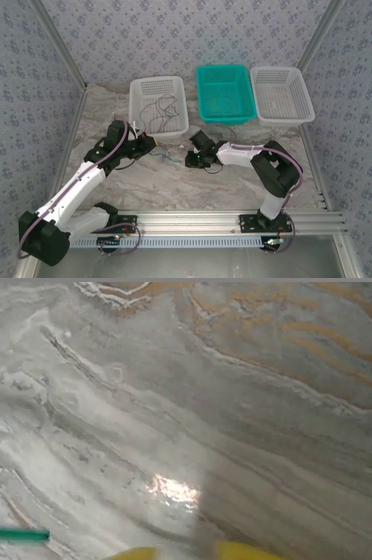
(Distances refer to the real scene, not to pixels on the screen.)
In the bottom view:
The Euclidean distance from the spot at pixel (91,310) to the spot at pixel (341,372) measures 6 cm.
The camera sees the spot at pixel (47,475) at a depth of 12 cm.
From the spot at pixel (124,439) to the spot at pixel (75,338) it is 3 cm.
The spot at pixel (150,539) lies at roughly 11 cm from the camera.
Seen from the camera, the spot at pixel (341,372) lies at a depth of 8 cm.
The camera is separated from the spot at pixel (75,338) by 10 cm.
